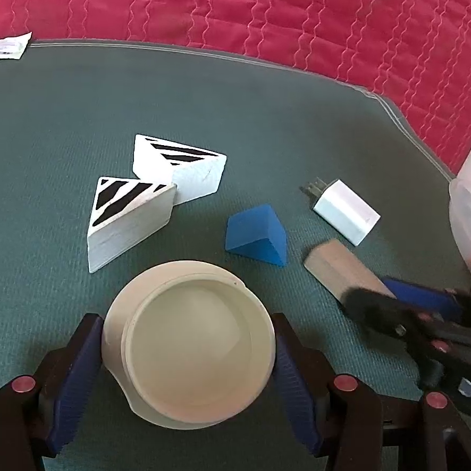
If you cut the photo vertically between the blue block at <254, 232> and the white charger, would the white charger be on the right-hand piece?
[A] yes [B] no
A
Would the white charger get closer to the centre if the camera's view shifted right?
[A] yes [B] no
A
